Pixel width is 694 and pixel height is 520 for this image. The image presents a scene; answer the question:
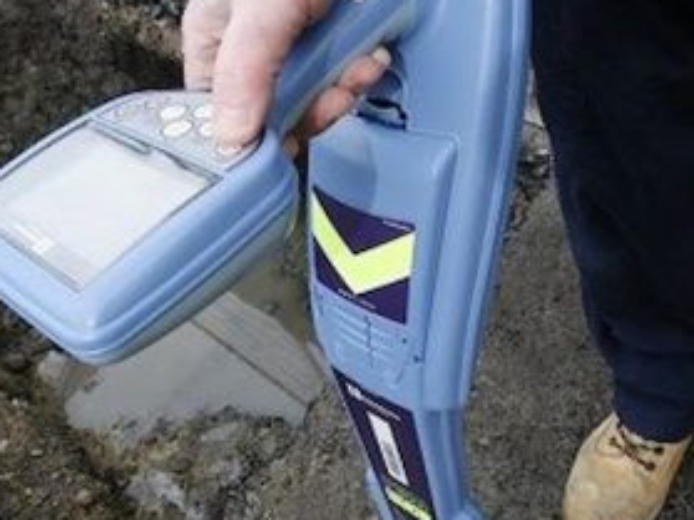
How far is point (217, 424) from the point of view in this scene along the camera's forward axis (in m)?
2.38

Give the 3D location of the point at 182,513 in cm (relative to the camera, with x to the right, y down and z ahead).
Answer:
(-37, 57, 218)

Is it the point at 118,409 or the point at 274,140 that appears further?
the point at 118,409

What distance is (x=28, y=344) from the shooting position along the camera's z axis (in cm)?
274

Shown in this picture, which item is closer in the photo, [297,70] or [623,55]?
[297,70]

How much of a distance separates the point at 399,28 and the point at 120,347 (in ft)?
1.26

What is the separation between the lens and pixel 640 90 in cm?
113

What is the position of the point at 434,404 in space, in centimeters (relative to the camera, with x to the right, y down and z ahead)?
(9, 14, 96)

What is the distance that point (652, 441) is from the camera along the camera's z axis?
1.51 metres

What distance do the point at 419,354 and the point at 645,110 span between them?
427 millimetres

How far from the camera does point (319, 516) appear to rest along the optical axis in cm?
168

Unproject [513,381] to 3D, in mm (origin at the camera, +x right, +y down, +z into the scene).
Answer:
(308, 226, 1806)

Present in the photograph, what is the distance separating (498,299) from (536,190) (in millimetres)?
302

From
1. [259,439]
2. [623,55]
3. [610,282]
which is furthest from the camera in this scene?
[259,439]

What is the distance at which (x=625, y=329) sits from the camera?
1420 mm

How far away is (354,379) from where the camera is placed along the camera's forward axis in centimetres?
102

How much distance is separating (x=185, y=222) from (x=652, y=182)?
26.4 inches

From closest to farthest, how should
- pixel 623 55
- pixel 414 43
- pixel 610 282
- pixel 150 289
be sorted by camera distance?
1. pixel 150 289
2. pixel 414 43
3. pixel 623 55
4. pixel 610 282

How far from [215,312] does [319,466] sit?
3.18ft

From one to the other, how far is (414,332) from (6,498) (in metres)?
1.72

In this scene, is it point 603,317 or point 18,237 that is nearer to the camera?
point 18,237

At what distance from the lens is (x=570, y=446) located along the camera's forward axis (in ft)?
5.59

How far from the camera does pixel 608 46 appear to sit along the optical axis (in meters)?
1.11
